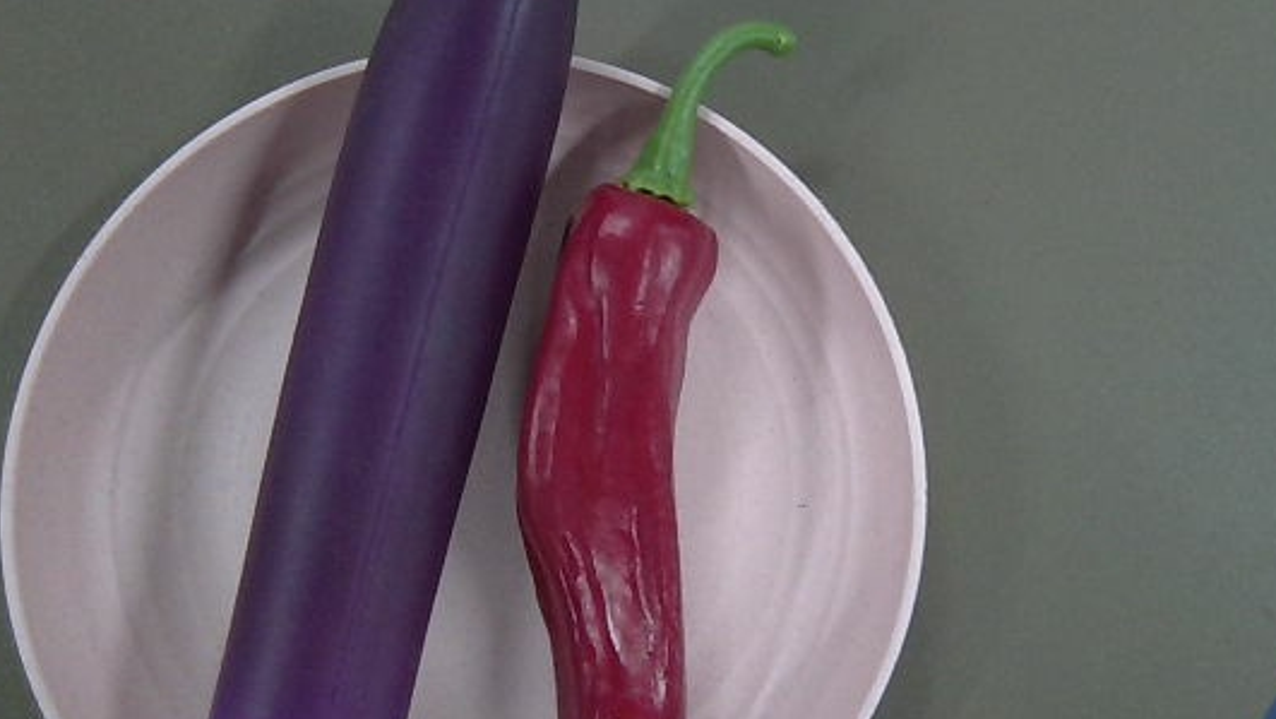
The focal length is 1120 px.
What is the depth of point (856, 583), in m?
0.258
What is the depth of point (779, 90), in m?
0.286
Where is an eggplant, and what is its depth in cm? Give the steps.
Location: (455, 116)
Edges: (288, 367), (481, 415)
Size in the image = sqrt((481 - 288)^2 + (415 - 367)^2) = 199 px
Actual size: about 3.8 cm
Depth = focal length * actual size / size in the image = 1120 * 3.8 / 199 = 21.4 cm
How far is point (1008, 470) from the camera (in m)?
0.278
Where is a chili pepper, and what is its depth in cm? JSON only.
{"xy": [635, 260], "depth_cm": 23.5}
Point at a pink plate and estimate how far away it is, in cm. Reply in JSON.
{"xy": [145, 405], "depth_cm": 25.7}
